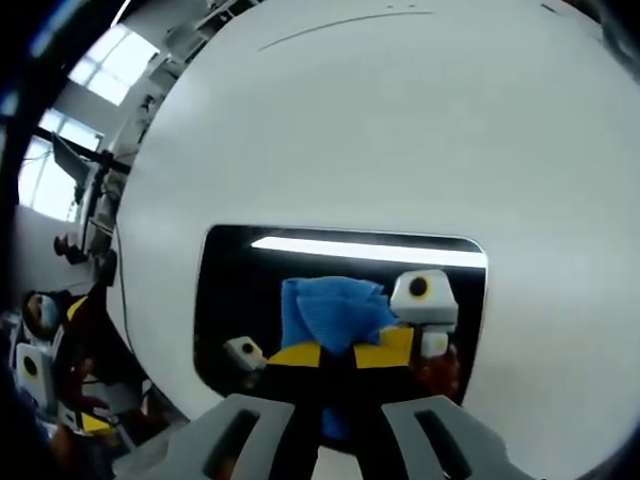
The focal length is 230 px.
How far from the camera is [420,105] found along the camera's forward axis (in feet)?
0.466

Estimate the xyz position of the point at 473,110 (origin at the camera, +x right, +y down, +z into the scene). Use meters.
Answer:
(0.118, -0.101, 0.123)

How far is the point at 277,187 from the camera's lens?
180 millimetres

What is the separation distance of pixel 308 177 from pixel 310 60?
0.177 meters

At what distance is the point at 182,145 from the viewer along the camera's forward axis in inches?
11.56

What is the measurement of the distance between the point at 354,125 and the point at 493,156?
0.109 m

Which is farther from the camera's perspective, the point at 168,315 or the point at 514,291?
the point at 168,315

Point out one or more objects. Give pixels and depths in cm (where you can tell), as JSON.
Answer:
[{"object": "mirror", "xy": [238, 290]}, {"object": "blue cloth", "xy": [331, 309], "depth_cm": 9.9}]

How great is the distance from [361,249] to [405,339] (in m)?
0.061

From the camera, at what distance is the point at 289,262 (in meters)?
0.154

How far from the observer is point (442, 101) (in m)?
0.135

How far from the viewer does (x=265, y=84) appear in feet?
0.764

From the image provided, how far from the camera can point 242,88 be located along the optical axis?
10.12 inches

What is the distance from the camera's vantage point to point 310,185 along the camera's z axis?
0.546ft

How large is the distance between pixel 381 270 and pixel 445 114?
0.420ft

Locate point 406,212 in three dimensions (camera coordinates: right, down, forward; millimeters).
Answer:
(54, -17, 133)

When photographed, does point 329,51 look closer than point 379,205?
No

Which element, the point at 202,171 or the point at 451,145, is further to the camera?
the point at 202,171
